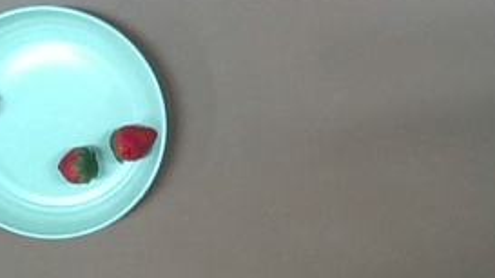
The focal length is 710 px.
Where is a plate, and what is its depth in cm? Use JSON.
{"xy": [44, 66], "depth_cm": 60.4}
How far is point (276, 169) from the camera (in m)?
0.622
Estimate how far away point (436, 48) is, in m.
0.608
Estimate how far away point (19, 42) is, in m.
0.600
